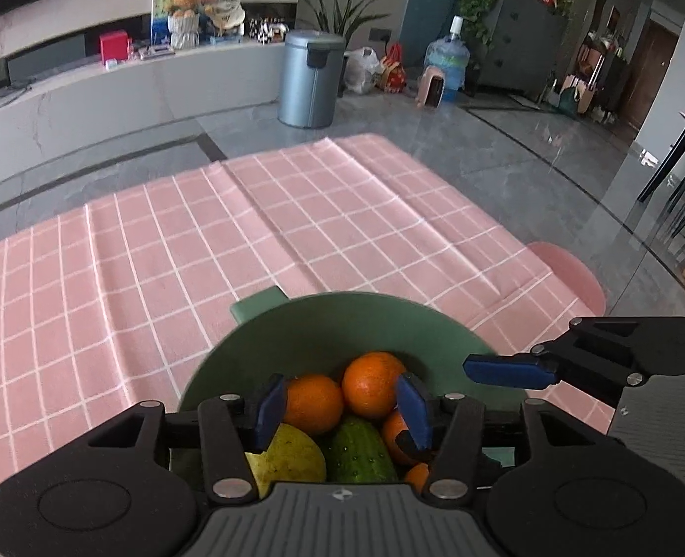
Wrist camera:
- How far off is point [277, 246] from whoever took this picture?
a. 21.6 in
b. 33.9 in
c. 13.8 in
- c.
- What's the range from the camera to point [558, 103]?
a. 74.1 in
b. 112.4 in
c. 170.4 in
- b.
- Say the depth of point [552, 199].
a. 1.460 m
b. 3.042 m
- a.
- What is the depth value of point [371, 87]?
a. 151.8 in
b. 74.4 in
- b.
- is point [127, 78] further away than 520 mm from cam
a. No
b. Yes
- b.
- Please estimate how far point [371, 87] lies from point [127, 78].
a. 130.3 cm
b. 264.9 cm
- a.
